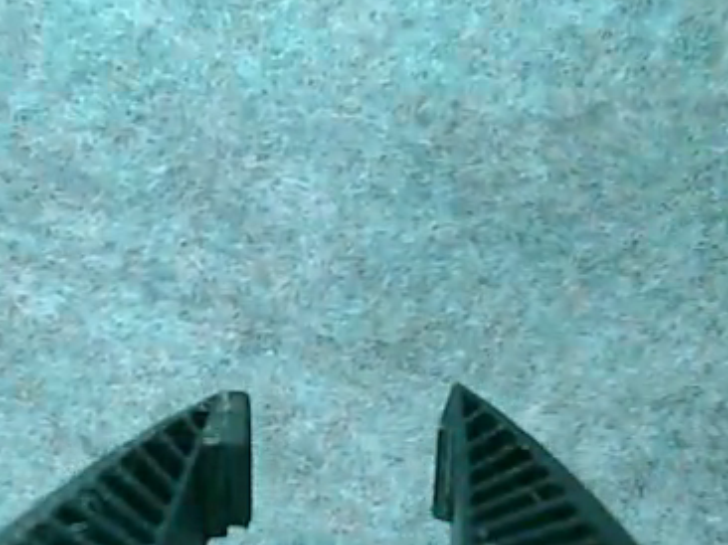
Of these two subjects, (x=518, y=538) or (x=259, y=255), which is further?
(x=259, y=255)

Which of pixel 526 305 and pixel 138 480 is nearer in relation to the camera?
pixel 138 480

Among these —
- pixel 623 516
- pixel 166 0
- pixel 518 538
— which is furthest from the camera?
pixel 623 516

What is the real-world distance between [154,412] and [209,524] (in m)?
0.066

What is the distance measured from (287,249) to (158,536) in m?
0.084

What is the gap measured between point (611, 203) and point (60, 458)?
0.395 feet

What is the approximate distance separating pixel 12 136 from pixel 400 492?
0.105m

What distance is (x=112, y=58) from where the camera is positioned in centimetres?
16.9

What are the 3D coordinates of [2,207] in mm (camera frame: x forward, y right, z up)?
(173, -71, 13)

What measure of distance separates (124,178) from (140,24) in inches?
1.16

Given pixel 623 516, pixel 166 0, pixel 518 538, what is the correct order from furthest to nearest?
1. pixel 623 516
2. pixel 166 0
3. pixel 518 538

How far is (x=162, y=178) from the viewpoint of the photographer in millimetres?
173

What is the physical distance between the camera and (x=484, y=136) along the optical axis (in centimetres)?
17.3

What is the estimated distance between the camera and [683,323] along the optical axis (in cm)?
18.1

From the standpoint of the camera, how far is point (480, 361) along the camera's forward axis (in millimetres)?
181

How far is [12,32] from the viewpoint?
6.58 inches

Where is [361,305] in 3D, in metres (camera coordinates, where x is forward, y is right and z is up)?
(0.178, -0.001, -0.006)

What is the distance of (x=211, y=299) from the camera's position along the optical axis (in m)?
0.177

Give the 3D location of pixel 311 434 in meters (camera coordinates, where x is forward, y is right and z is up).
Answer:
(0.183, -0.011, -0.033)

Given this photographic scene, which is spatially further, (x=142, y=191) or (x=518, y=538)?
(x=142, y=191)

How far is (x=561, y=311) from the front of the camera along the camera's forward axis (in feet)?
0.589

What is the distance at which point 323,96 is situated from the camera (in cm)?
17.1
